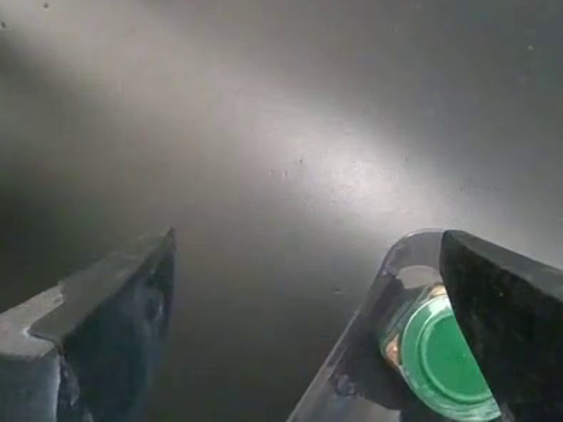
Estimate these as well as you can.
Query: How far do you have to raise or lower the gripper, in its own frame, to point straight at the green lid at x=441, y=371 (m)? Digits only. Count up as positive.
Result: -0.072
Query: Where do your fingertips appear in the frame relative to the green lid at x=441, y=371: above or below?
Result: above
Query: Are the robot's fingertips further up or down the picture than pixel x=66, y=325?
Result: up
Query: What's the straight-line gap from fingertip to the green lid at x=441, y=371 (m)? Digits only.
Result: 0.095
